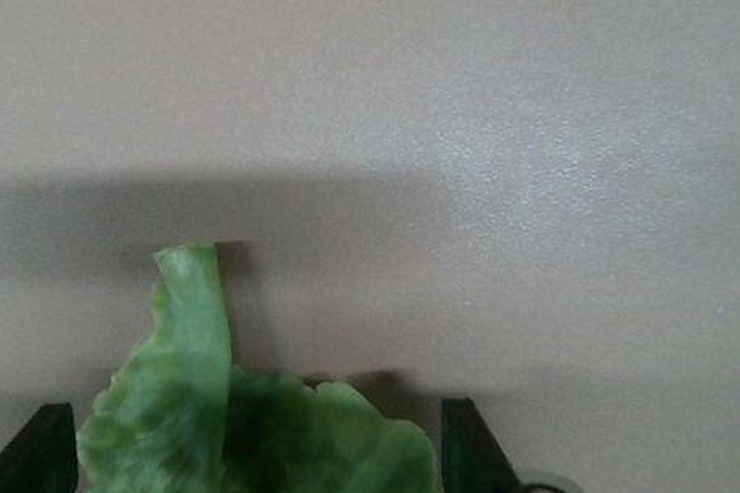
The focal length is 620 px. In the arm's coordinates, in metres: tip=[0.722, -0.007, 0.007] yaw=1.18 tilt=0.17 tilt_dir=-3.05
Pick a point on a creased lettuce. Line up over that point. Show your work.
Creased lettuce: at (220, 463)
Going straight down, the gripper lands at: (263, 401)
Gap right in the image: about -0.011 m
Gap up in the image: about -0.015 m
Image right, in the arm's axes = (cos(yaw), sin(yaw)) = (cos(1.18), sin(1.18)) = (0.381, 0.925)
Image up, in the arm's axes = (-sin(yaw), cos(yaw)) = (-0.925, 0.381)
Move = gap right * image right + gap up * image up = -0.011 * (0.381, 0.925) + (-0.015) * (-0.925, 0.381) = (0.010, -0.016) m
Target = tip + move = (0.722, -0.007) + (0.010, -0.016) = (0.732, -0.023) m
Distance to move = sqrt(0.010^2 + (-0.016)^2) = 0.019 m
Lined up before the move (within 0.02 m)? 0.019 < 0.02, so yes
